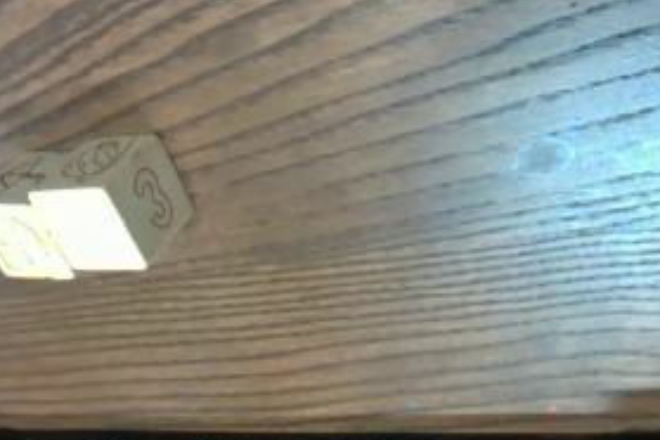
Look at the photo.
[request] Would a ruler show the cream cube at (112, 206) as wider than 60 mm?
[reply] No
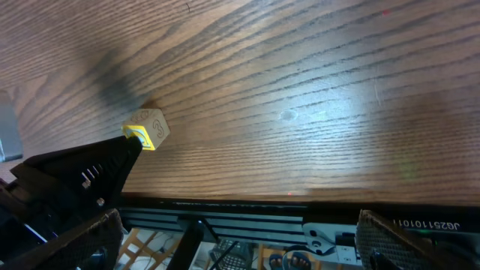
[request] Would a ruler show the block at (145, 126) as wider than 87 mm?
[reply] No
